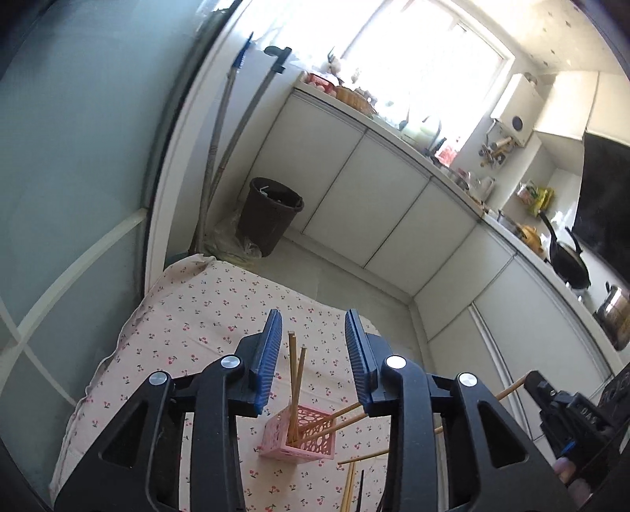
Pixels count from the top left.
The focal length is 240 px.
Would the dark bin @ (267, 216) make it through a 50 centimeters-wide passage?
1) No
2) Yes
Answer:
2
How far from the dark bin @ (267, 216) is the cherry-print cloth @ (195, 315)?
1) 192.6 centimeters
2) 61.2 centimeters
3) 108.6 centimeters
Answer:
2
